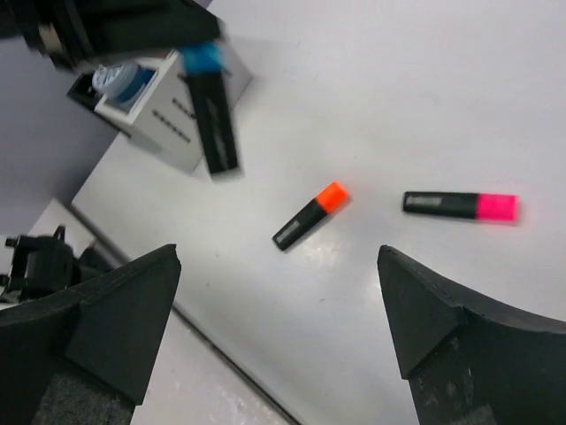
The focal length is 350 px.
The short black pink-capped highlighter at (460, 204) has a width of 2.5 cm.
The camera sees the short black orange-capped highlighter at (309, 216) at a depth of 41.1 cm.
